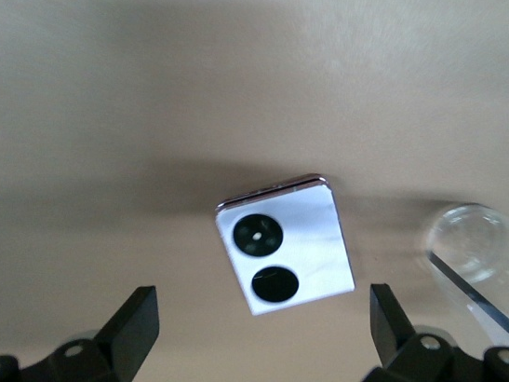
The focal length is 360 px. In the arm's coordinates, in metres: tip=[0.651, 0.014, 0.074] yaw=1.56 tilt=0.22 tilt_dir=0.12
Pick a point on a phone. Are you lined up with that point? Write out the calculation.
Phone: at (284, 254)
Spot straight below the gripper: (266, 221)
Gap right in the picture ~ 0.010 m
Gap up in the picture ~ -0.025 m
Picture right, in the arm's axes = (cos(yaw), sin(yaw)) = (cos(1.56), sin(1.56)) = (0.011, 1.000)
Picture up, in the arm's axes = (-sin(yaw), cos(yaw)) = (-1.000, 0.011)
Move = gap right * picture right + gap up * picture up = 0.010 * (0.011, 1.000) + (-0.025) * (-1.000, 0.011) = (0.025, 0.010) m
Target = tip + move = (0.651, 0.014) + (0.025, 0.010) = (0.676, 0.024) m
Length of the move = sqrt(0.025**2 + 0.010**2) = 0.027 m
Lined up (within 0.02 m)? 0.027 >= 0.02, so no
